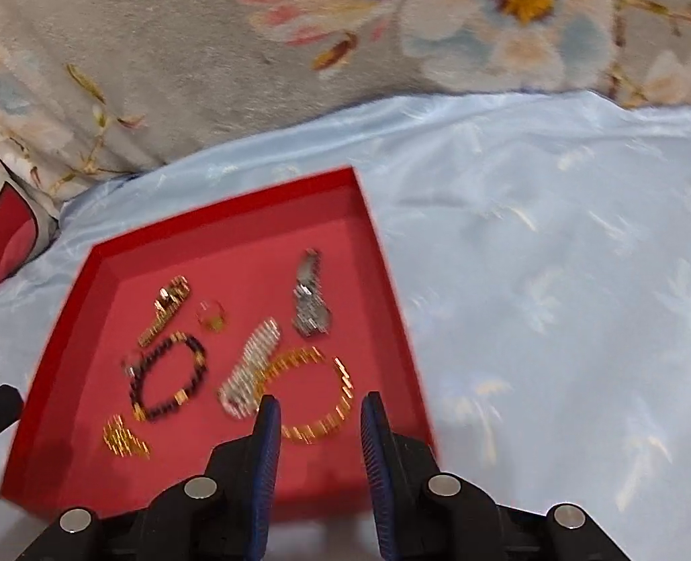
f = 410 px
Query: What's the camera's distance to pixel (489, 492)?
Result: 17.1 centimetres
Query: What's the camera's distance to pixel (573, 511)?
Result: 6.2 centimetres
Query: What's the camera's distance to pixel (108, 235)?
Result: 39.7 centimetres
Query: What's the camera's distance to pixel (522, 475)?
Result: 17.2 centimetres
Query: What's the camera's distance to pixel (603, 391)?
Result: 18.8 centimetres
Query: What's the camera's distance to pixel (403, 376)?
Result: 22.7 centimetres
